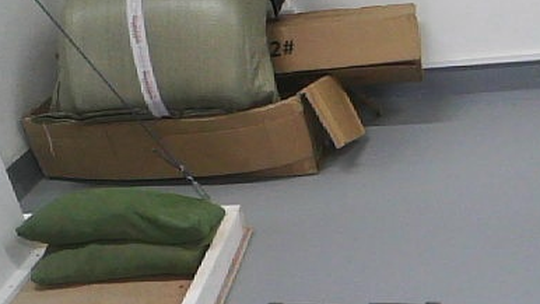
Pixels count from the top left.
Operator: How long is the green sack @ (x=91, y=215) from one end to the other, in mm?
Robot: 453 mm
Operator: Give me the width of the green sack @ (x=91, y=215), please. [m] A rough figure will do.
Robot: 0.13 m
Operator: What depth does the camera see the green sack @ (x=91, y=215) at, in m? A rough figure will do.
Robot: 1.63 m
